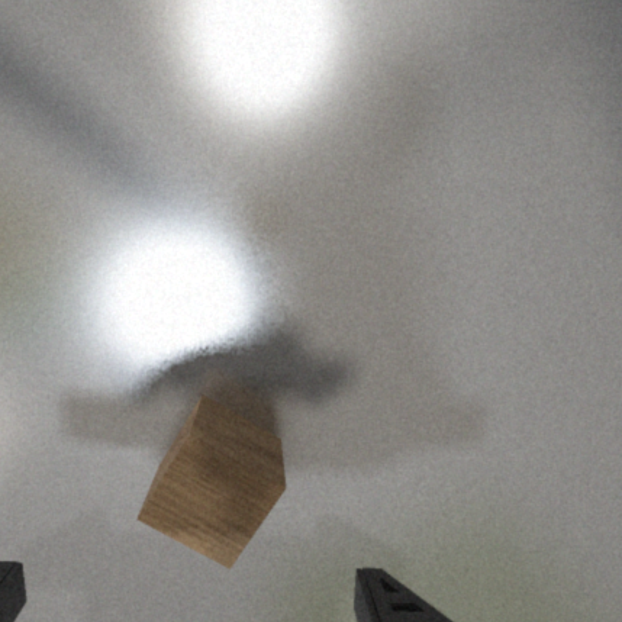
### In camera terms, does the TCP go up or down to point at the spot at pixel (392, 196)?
Needs to go up.

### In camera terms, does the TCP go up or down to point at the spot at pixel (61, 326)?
Needs to go up.

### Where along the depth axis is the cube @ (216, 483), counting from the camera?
159 mm or so.

